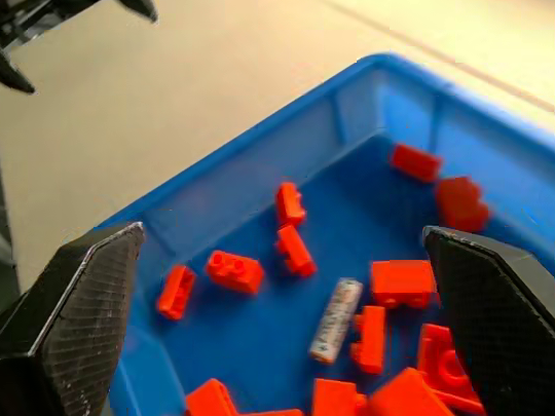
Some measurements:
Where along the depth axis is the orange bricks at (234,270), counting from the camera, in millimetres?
236
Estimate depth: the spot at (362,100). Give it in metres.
0.276
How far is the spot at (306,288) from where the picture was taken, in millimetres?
236
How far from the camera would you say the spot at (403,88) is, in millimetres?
254
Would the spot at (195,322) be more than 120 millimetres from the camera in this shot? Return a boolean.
true
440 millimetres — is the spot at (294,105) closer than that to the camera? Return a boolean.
true
